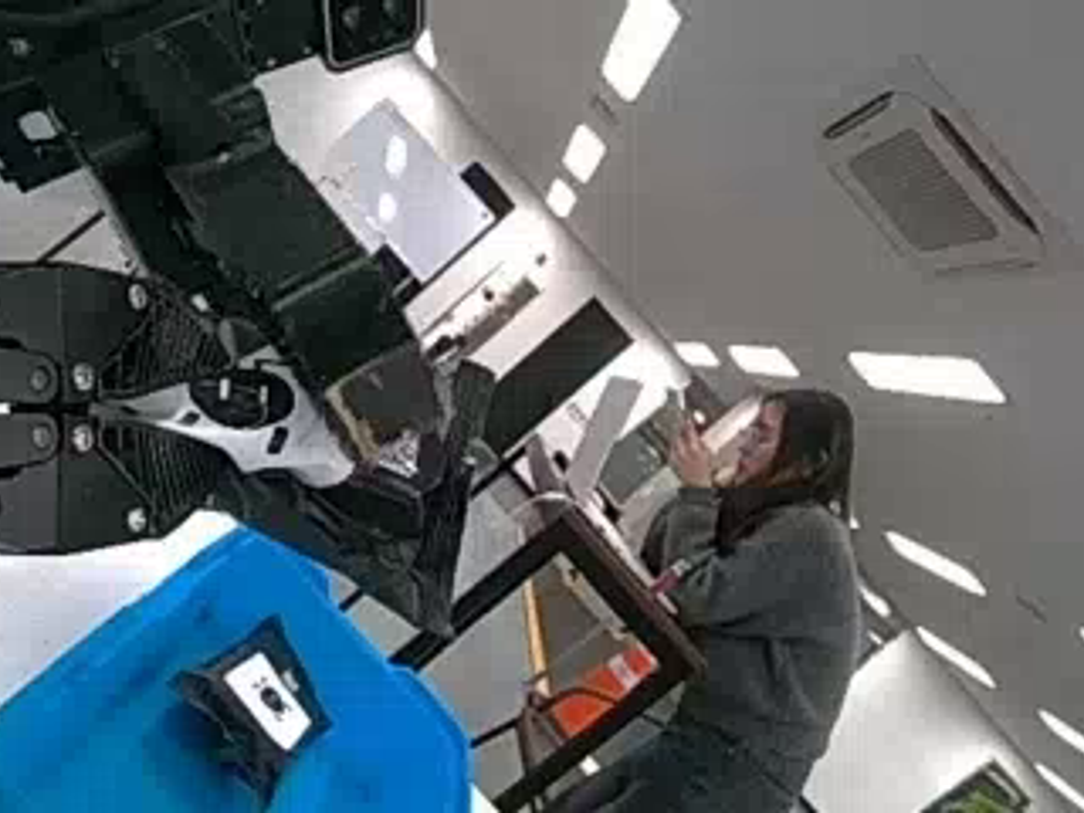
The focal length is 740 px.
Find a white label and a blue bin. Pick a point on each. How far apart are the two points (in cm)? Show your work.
White label: at (255, 682), depth ≈ 46.1 cm
Blue bin: at (86, 746), depth ≈ 37.4 cm
Difference in the image plane ≈ 6.3 cm
Depth difference = 46.1 - 37.4 = 8.7 cm
Straight-line distance = √(difference in the image plane² + depth difference²) = √(6.3² + 8.7²) = 10.7 cm
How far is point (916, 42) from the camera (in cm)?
237.5
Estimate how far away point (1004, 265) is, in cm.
276.3
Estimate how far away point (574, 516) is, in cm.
120.0
